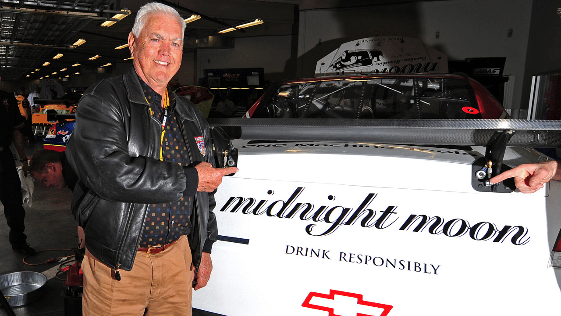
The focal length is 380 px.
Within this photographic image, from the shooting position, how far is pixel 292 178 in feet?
4.74

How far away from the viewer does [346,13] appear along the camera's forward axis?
1039cm

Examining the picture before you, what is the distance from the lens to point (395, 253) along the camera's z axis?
1.33 metres

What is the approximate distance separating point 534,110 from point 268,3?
28.2 ft

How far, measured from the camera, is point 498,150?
4.38 ft

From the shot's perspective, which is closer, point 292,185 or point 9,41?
point 292,185

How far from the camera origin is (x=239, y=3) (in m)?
12.4

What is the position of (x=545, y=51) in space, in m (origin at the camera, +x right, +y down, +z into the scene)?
(5.33, -2.14, 7.69)

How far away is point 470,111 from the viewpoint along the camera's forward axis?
258 centimetres

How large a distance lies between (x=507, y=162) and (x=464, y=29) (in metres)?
9.63

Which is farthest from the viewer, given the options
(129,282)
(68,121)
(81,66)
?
(81,66)

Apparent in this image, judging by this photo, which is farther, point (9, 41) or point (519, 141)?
point (9, 41)

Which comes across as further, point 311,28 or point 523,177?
point 311,28

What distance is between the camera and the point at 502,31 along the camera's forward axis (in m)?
9.38

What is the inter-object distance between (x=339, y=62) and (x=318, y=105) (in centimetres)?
124

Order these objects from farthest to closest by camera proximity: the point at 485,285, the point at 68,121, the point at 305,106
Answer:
the point at 68,121 → the point at 305,106 → the point at 485,285

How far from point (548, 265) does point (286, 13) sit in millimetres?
13824

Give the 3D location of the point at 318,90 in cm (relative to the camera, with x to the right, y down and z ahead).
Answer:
(30, -53, 303)

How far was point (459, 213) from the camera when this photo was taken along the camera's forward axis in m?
1.27

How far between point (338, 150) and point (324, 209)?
255mm

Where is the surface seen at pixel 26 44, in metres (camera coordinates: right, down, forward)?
(-9.30, -4.14, 13.96)

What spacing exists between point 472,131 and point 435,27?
9528 millimetres

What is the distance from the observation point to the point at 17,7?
708cm
